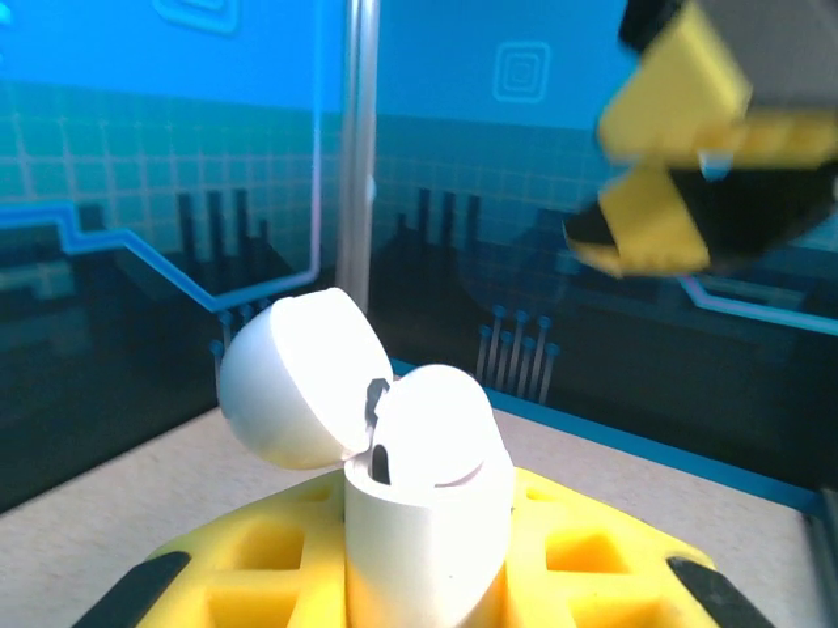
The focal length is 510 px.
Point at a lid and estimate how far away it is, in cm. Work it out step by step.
Pixel: (301, 366)
Opposite edges: (264, 311), (348, 458)
Size in pixels = sqrt((348 - 264)^2 + (458 - 311)^2) = 169 px
True size ≈ 2.0 cm
Depth = focal length * true size / size in pixels = 510 * 2.0 / 169 = 6.0 cm
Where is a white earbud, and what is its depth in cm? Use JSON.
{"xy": [435, 435], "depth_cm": 5.8}
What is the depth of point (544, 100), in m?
0.69
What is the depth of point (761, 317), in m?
0.62
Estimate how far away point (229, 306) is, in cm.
70.0
